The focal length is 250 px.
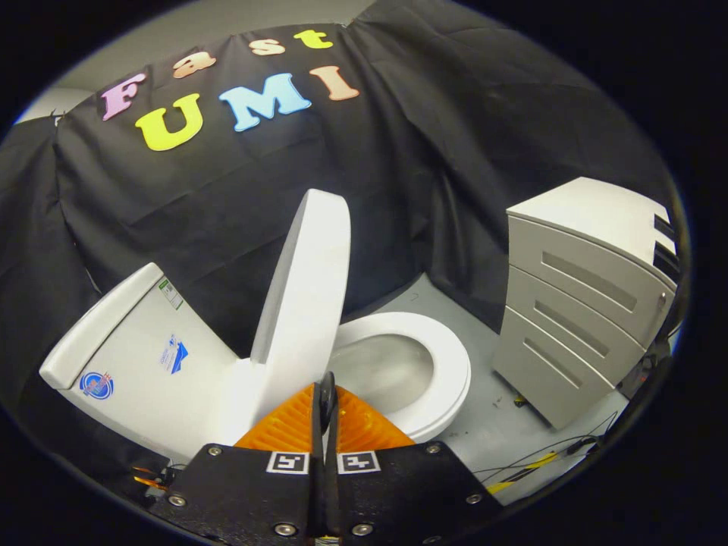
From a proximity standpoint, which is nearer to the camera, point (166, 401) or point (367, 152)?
point (166, 401)

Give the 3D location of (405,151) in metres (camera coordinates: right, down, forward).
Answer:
(0.234, -0.715, 1.129)

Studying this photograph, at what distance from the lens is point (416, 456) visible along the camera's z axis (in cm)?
6.2

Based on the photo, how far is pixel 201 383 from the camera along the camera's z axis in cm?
33.5

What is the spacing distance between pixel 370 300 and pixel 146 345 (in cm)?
111.1

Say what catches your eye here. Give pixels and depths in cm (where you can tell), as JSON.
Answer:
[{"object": "grey floor", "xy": [487, 432], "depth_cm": 50.9}, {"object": "grey drawer cabinet", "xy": [583, 303]}, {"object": "tank", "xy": [139, 356], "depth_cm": 22.8}, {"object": "white seat ring", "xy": [443, 356]}, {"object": "open bowl", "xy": [382, 368]}]

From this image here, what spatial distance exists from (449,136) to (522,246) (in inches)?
31.01

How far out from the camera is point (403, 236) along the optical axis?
4.259ft

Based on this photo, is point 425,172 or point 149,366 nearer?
point 149,366

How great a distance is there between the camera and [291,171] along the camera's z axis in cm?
99.6

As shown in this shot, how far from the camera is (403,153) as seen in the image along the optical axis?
114.1 centimetres

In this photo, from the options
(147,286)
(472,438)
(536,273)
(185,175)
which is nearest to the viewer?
(147,286)

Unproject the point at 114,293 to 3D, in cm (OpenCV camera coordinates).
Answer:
(-37.6, 3.2, 23.3)

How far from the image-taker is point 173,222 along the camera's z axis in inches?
32.58

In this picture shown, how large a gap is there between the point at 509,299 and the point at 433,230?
81.0cm

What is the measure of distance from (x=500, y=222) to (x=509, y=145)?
383 millimetres

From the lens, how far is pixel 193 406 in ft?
0.92

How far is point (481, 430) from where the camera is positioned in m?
0.52
